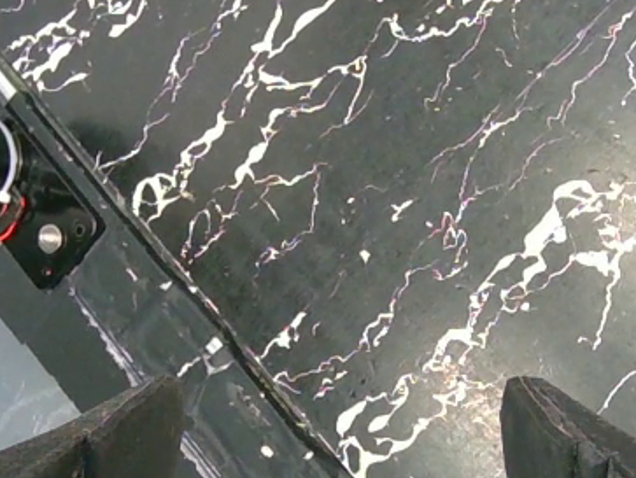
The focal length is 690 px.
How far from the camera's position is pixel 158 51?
1.563 feet

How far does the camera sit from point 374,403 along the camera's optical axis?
40.1 cm

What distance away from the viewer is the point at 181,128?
46.6 cm

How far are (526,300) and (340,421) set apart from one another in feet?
0.434

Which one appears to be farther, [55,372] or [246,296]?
[55,372]

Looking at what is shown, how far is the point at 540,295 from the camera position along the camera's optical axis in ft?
1.207

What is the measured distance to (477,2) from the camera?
0.394 metres

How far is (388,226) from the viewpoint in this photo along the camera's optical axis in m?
0.406

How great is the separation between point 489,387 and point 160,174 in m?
0.254

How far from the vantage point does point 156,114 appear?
0.474 metres

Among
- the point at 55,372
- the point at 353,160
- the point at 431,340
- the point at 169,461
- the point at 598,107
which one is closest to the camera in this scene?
the point at 169,461

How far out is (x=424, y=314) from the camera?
1.289ft

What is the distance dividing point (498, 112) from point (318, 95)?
0.362 feet

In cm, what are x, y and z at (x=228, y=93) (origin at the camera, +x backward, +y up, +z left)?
(-45.3, 9.1, 5.5)

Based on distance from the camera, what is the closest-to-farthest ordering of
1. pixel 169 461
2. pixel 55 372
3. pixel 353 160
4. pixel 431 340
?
pixel 169 461 → pixel 431 340 → pixel 353 160 → pixel 55 372

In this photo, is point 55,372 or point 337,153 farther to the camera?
point 55,372

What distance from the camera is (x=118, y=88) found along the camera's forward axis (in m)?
0.488

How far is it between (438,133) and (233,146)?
13.3cm

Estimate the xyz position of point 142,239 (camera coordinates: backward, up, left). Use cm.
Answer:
(-47.5, -0.1, 11.6)

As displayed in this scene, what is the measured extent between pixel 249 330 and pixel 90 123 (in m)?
0.185

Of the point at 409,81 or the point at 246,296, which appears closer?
the point at 409,81

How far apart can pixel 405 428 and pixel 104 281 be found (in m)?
0.232

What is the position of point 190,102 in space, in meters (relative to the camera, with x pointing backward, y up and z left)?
(-0.464, 0.087, 0.081)
